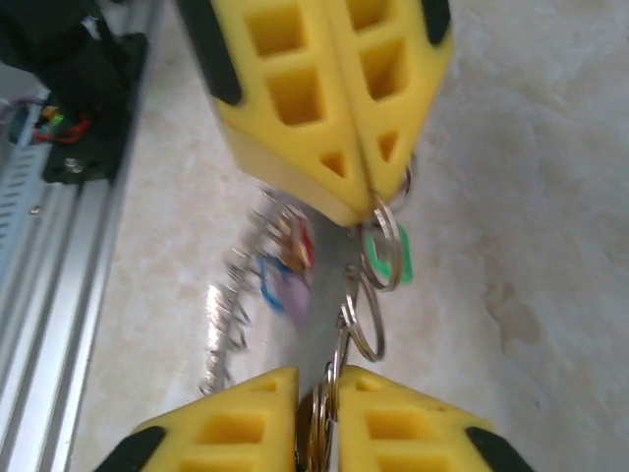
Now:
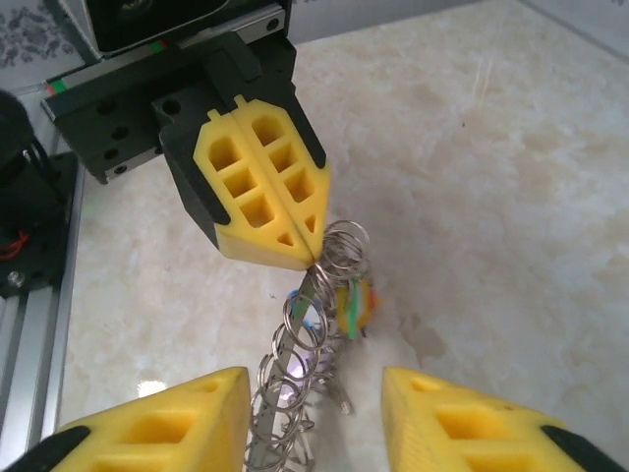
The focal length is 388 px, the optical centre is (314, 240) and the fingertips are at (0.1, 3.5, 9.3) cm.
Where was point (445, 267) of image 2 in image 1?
[563, 231]
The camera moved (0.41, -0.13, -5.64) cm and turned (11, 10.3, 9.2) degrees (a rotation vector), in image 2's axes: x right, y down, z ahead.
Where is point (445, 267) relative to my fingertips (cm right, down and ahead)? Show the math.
Match in image 1: (563, 231)
Lens distortion: small
Without the rotation = (563, 231) rotated by (-11, -10.3, -9.2) degrees = (476, 272)
Disparity in x = 476 - 445 = 31 px
Pixels from centre = 476 - 314 = 162 px
Depth = (focal length * move right - pixels from centre * move ahead) / disparity = (388 * 0.41 - 162 * (-5.64)) / 31 = (159.08 - (-913.68)) / 31 = 1072.76 / 31 = 34.6 cm
Right of the camera = (x - centre x) * depth / focal length = (445 - 314) * 34.6 / 388 = 11.7 cm
Down from the camera = (y - centre y) * depth / focal length = (267 - 240) * 34.6 / 388 = 2.4 cm
Offset = (right, down, depth) - fingertips = (11.7, 2.4, 34.6) - (0.1, 3.5, 9.3) = (11.6, -1.1, 25.3) cm
Between the fingers? no
